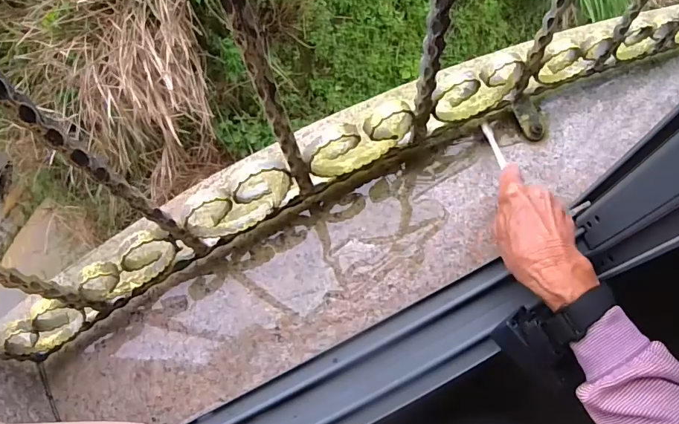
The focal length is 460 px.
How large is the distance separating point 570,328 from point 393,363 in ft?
0.52

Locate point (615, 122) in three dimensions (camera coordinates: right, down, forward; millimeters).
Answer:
(327, -121, 476)

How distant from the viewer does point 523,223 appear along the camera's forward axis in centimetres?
33.4

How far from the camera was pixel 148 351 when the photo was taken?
43.1cm

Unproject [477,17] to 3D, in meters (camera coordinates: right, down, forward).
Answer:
(1.167, -1.816, 3.781)

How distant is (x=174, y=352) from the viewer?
0.43m

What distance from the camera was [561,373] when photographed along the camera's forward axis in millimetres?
301

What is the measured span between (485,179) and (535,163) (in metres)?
0.06

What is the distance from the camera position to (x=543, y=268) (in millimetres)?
312

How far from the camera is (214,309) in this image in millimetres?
442

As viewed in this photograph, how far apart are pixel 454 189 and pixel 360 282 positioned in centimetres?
13.6

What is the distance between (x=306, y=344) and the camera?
16.51 inches

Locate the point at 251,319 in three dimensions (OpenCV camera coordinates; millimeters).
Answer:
(-88, 102, 434)

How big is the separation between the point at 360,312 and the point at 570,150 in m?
0.29

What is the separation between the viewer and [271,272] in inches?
17.60

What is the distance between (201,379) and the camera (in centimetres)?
41.8
